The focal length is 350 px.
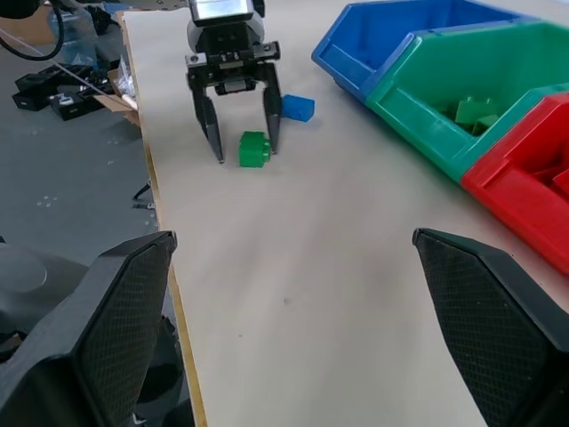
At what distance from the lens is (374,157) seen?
292mm

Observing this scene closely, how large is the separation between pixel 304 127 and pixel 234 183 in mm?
100

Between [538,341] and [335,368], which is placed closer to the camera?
[538,341]

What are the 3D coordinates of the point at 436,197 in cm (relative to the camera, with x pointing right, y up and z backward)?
(11.4, 1.1, -25.4)

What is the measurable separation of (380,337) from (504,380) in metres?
0.12

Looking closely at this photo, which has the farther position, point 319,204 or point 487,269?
point 319,204

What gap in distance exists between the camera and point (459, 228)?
0.753ft

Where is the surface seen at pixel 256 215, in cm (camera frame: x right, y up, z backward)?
(-1.6, -0.2, -24.7)

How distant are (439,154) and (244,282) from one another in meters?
0.16

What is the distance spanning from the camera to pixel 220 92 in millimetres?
315

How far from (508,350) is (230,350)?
5.38 inches

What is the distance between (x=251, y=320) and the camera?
0.19 m

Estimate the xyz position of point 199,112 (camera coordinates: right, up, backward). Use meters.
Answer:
(-0.066, 0.083, -0.292)

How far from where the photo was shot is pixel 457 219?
0.24 meters

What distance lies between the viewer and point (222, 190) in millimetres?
268

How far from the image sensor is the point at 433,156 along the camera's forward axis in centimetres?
25.1

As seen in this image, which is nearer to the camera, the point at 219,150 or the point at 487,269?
the point at 487,269

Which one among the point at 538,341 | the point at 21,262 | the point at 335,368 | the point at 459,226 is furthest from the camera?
the point at 21,262

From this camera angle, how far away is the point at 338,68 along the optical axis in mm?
348

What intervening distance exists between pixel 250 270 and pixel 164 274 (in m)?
0.12

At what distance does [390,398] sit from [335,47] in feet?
1.07

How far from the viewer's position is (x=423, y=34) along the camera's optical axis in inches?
11.18

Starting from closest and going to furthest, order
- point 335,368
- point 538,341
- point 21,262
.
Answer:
point 538,341, point 335,368, point 21,262
